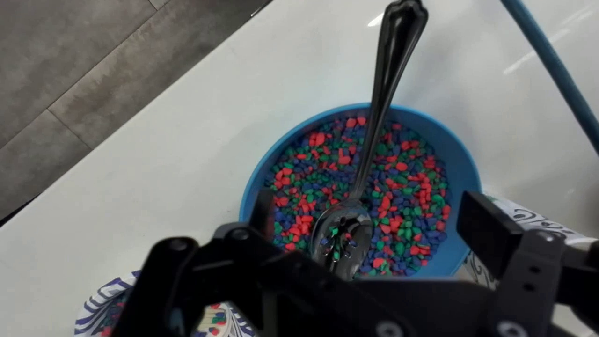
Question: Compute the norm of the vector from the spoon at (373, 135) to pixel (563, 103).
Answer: 7.8 inches

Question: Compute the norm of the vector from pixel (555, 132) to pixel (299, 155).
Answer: 9.1 inches

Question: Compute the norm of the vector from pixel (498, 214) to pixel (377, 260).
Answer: 6.4 inches

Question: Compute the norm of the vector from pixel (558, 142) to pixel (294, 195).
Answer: 9.5 inches

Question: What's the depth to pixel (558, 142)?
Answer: 12.1 inches

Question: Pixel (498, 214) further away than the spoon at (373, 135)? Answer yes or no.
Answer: no

